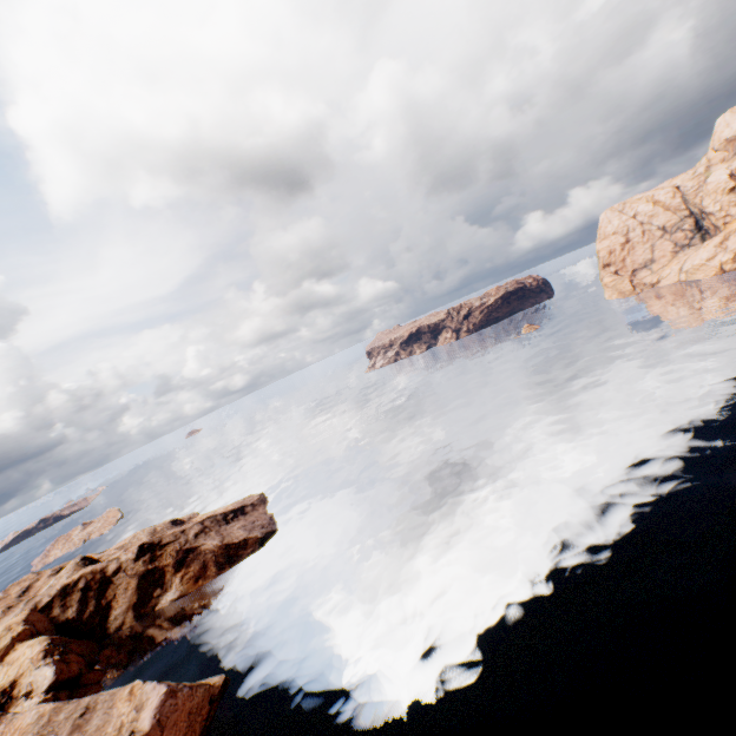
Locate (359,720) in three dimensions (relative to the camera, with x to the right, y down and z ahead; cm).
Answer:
(-72, 2811, 2994)

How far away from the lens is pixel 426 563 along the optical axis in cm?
4373

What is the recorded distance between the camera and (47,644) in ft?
159

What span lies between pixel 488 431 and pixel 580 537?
32.7 m

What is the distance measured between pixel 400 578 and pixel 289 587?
55.4ft

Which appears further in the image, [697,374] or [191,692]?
[697,374]

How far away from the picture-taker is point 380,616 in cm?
3912

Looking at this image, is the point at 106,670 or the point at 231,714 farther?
the point at 106,670

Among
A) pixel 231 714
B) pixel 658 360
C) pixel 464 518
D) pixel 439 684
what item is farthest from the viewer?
pixel 658 360

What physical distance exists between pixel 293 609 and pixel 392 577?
13.2 meters

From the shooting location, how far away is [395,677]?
31998mm

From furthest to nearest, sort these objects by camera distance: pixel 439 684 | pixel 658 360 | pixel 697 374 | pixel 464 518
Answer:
pixel 658 360 → pixel 697 374 → pixel 464 518 → pixel 439 684

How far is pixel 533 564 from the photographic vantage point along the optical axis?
37084 millimetres

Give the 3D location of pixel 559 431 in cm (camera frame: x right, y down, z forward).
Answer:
(2994, 1005, 5921)

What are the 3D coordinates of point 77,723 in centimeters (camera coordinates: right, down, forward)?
(-2486, 3048, 3198)

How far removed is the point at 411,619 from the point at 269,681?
50.4 ft

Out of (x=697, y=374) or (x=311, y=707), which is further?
(x=697, y=374)

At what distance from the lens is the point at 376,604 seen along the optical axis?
40.9 metres

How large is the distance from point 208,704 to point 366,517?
99.2 ft

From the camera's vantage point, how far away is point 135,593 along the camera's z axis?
6019cm

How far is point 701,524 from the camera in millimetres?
33505

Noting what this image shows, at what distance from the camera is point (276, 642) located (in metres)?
41.9

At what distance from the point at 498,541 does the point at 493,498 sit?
847 centimetres
